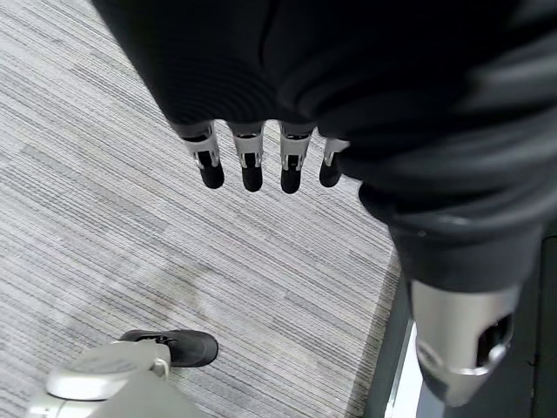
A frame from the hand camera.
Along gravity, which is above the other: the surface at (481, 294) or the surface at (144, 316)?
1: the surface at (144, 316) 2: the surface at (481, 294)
2: the surface at (481, 294)
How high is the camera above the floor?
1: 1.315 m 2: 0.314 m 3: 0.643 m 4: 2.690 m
3: 0.643 m
